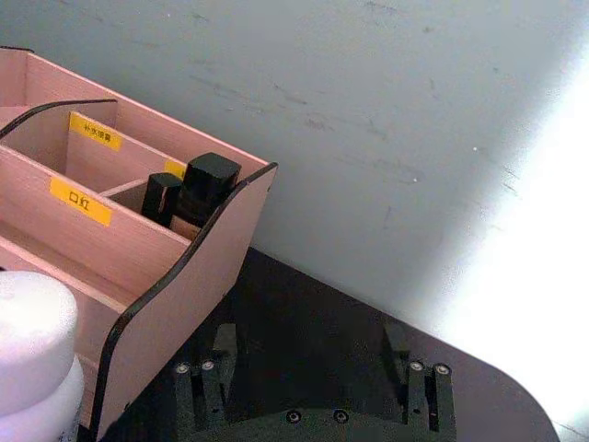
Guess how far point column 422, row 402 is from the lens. Roughly 121 millimetres
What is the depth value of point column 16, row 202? Roughly 259 millimetres
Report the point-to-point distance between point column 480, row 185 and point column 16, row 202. Roughly 406 millimetres
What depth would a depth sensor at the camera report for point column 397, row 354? Roughly 144 millimetres
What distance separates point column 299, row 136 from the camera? Roughly 399 millimetres
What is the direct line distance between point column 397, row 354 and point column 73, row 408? Roughly 119 millimetres
